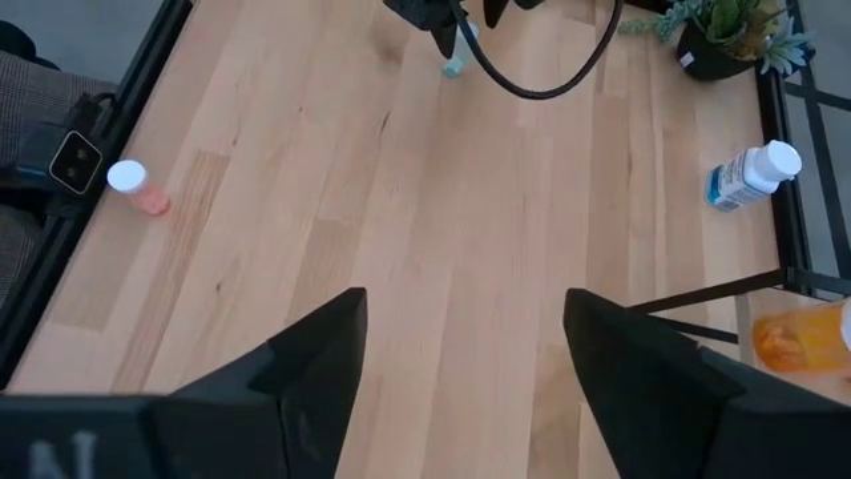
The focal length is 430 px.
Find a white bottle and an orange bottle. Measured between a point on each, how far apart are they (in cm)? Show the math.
White bottle: pixel (751, 173), depth ≈ 45.5 cm
Orange bottle: pixel (798, 331), depth ≈ 27.1 cm
Offset in the image plane ≈ 17.0 cm
Depth offset = 45.5 − 27.1 = 18.4 cm
Straight-line distance = √(offset in the image plane² + depth offset²) = √(17.0² + 18.4²) = 25.1 cm
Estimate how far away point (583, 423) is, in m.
0.397
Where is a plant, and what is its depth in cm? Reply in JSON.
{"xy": [725, 27], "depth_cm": 49.8}
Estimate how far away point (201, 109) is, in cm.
43.3
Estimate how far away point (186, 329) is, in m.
0.364
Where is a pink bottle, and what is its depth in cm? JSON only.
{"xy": [136, 186], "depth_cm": 33.5}
